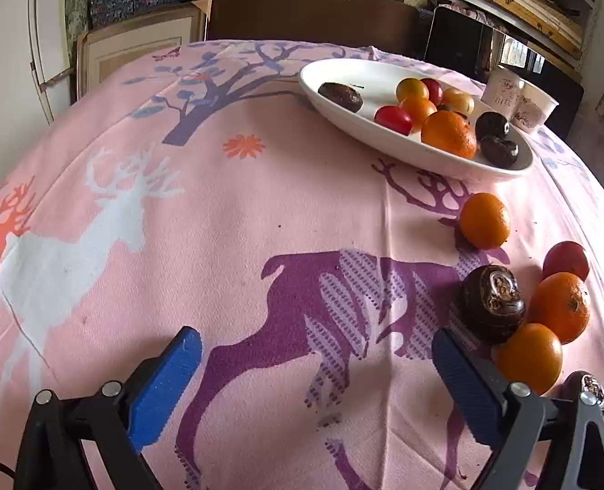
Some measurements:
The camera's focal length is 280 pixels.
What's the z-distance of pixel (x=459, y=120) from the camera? Approximately 17.3 cm.
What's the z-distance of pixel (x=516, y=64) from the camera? Approximately 147.3 cm.
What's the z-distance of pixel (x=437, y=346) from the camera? Approximately 10.1 cm.
